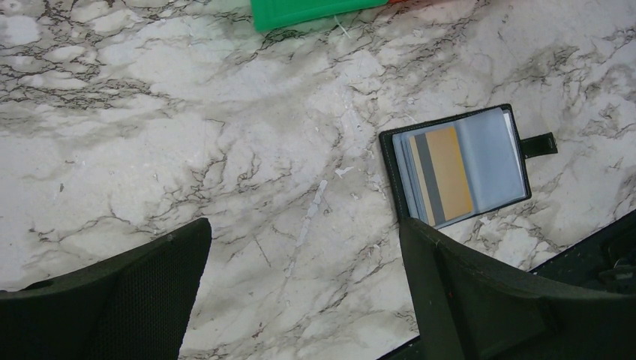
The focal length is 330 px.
Could the fingertips reach the card holder at (454, 157) only by traveling more than 330 millimeters in a straight line?
A. No B. Yes
=> A
right or left: to end up in the horizontal centre of the frame, which way does the tan credit card move?
A. left B. right
=> A
Does forward motion of 300 millimeters put the gripper's fingertips on the far side of the point level with the tan credit card?
A. Yes B. No
=> A
